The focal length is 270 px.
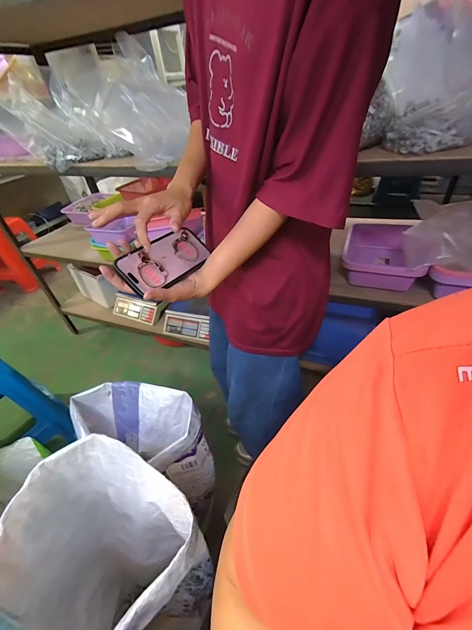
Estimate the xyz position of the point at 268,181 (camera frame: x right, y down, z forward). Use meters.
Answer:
(0.045, -0.182, 0.373)

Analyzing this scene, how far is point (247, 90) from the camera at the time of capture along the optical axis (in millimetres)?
379

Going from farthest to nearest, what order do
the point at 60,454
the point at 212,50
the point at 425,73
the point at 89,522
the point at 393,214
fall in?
the point at 393,214, the point at 425,73, the point at 89,522, the point at 60,454, the point at 212,50

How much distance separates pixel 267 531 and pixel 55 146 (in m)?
1.167

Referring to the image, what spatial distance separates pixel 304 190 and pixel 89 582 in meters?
0.914

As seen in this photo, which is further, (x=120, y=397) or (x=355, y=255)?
(x=355, y=255)

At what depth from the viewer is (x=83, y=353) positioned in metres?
1.632

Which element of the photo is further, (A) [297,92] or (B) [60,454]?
(B) [60,454]

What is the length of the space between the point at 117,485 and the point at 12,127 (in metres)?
1.135

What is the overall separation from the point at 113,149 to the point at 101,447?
94.0 centimetres

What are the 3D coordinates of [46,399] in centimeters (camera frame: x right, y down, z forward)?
(-74.6, 33.5, 106.8)

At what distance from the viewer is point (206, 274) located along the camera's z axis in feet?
1.413

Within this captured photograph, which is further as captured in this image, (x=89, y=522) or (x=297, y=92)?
(x=89, y=522)

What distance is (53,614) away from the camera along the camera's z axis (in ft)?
1.701

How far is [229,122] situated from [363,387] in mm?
446

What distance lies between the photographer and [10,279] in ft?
6.728

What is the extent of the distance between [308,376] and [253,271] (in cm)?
83.5

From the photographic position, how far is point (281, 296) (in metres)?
0.499

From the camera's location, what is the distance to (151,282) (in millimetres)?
386

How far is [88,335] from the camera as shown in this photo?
66.71 inches

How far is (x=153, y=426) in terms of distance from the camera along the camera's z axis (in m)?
0.668

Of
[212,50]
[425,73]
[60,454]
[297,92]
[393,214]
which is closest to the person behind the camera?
[297,92]

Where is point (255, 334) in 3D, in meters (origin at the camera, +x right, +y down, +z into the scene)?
(0.039, 0.041, 0.554)
